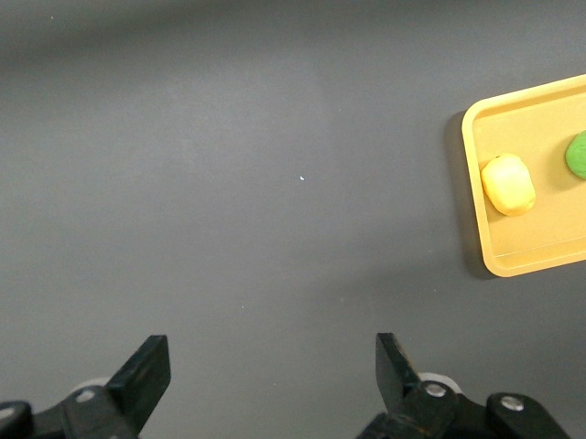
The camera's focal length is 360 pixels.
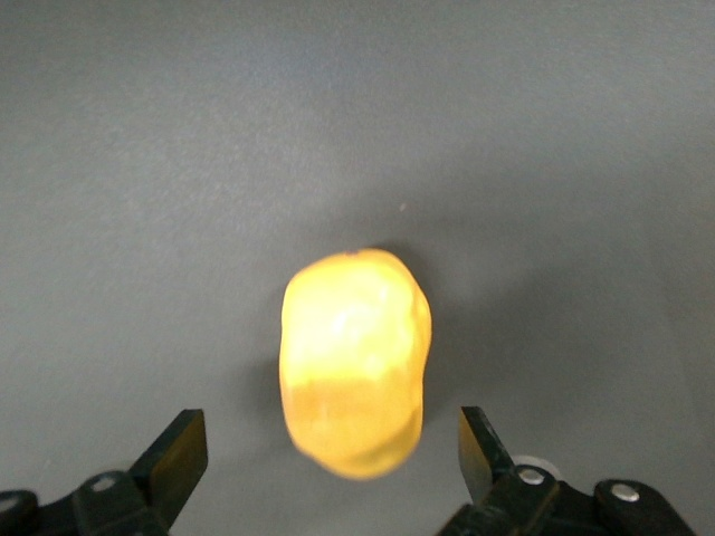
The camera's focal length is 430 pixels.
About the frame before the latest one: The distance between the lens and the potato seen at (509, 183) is 487 mm.
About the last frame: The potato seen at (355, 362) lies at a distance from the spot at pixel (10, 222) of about 166 mm.
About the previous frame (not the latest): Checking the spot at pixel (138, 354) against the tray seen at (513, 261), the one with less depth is the spot at pixel (138, 354).
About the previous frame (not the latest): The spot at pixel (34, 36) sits 512 mm from the camera.
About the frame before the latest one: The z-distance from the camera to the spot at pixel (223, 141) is 531 mm.
